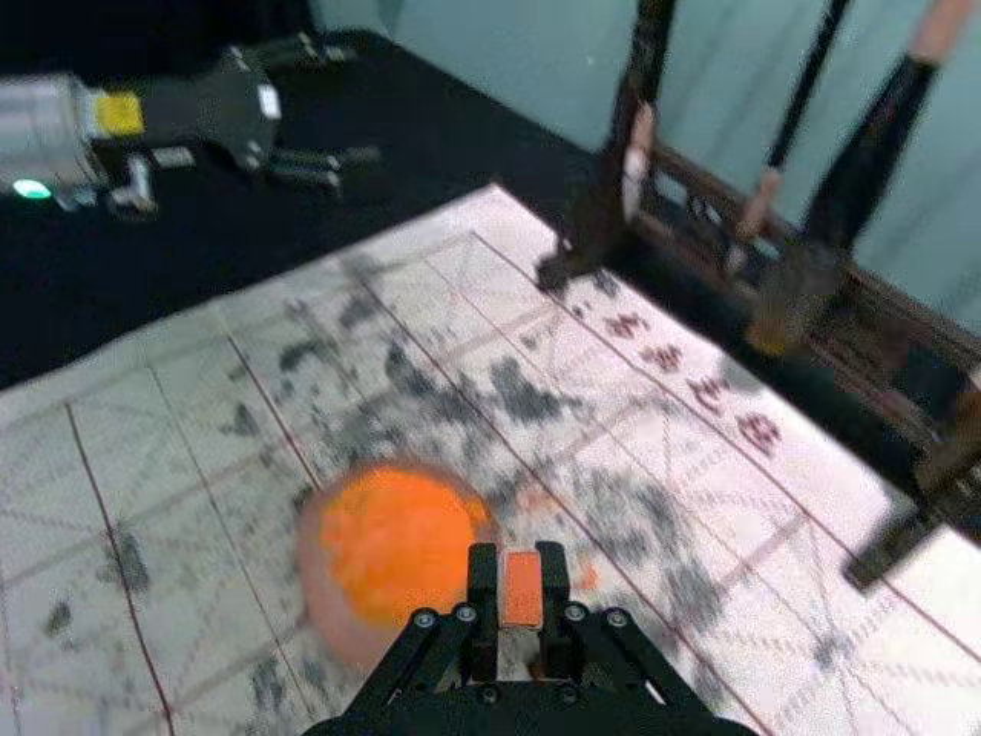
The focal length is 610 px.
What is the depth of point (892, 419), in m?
0.281
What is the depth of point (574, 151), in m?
0.549
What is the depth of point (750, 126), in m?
0.418
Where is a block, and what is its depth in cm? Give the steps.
Pixel: (521, 589)
Opposite edges: (521, 549), (521, 626)
Size in pixels = 626 - 549 = 77 px
Real size ≈ 1.8 cm
Distance = focal length · real size / size in pixels = 610 · 1.8 / 77 = 14.3 cm
